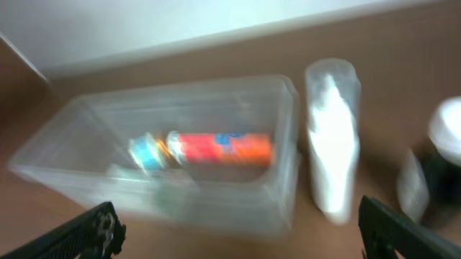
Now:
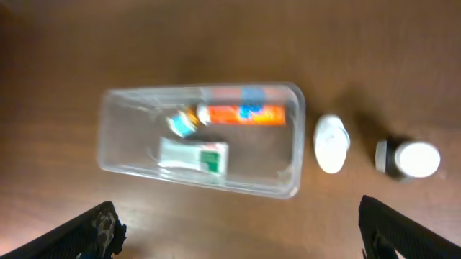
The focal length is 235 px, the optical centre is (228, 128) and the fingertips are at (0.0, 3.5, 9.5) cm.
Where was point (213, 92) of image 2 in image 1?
[191, 108]
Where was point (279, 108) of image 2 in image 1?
[266, 136]
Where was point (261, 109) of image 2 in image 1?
[244, 136]
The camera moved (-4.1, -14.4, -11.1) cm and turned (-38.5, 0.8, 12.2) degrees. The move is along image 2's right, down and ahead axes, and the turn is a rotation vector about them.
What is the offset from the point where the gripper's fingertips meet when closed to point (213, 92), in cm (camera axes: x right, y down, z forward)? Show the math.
In image 1: (191, 108)
Lens distortion: small
With the camera's turn undone = (191, 108) rotated by (38.5, -0.8, -12.2) degrees = (148, -78)
Disparity in y = -78 - 92 = -170 px
Pixels from centre = -78 - 128 = -206 px
Depth = (focal length · move down - pixels from centre · move ahead) / disparity = (235 · (-14.4) - (-206) · (-11.1)) / (-170) = (-3384 - 2286.6) / (-170) = -5670.6 / (-170) = 33.4 cm
Right of the camera = (x - centre x) · depth / focal length = (213 - 228) · 33.4 / 235 = -2.1 cm
Down from the camera = (y - centre y) · depth / focal length = (92 - 128) · 33.4 / 235 = -5.1 cm
Offset = (right, down, depth) - fingertips = (-2.1, -5.1, 33.4) - (0.0, 3.5, 9.5) = (-2.1, -8.6, 23.9) cm
Would closing now pinch that exact spot? no
